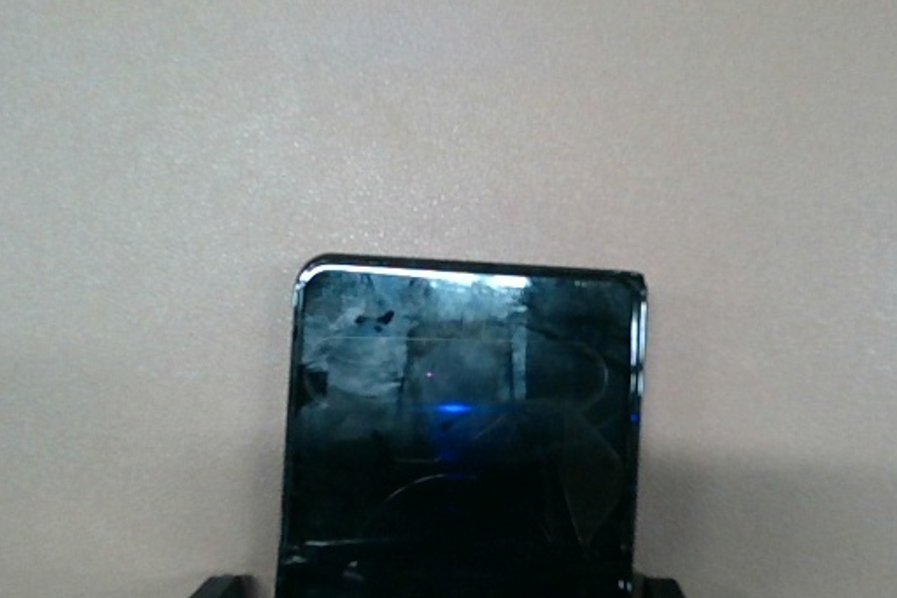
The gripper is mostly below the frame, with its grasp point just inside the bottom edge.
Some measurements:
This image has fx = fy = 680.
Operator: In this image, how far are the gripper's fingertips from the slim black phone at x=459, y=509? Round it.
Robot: about 4 cm
